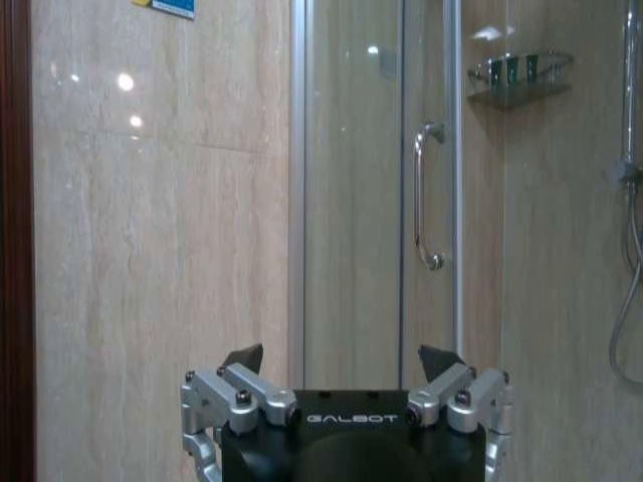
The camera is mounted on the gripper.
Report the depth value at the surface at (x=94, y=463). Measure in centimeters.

65.7 cm

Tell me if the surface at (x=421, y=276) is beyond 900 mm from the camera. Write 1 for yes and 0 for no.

0

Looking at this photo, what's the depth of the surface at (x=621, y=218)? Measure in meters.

0.902 m

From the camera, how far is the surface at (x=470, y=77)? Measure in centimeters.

111.2 cm

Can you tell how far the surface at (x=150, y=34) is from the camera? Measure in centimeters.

68.7 cm

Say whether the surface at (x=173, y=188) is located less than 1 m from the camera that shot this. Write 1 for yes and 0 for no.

1

